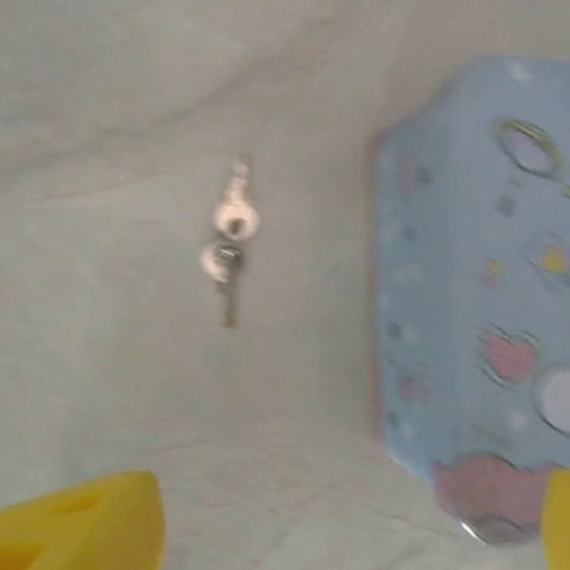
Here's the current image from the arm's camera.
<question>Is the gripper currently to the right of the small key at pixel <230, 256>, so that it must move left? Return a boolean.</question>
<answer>true</answer>
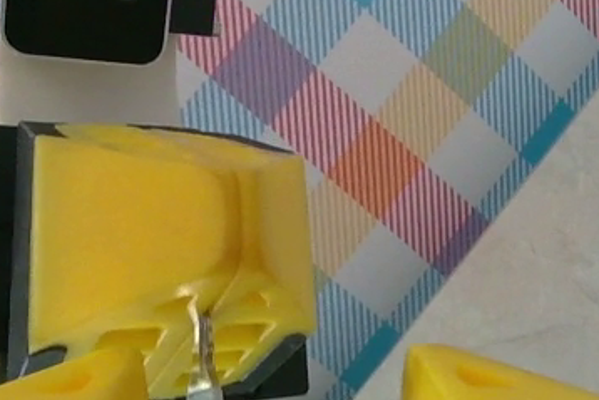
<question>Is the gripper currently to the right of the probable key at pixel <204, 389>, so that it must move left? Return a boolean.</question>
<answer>true</answer>
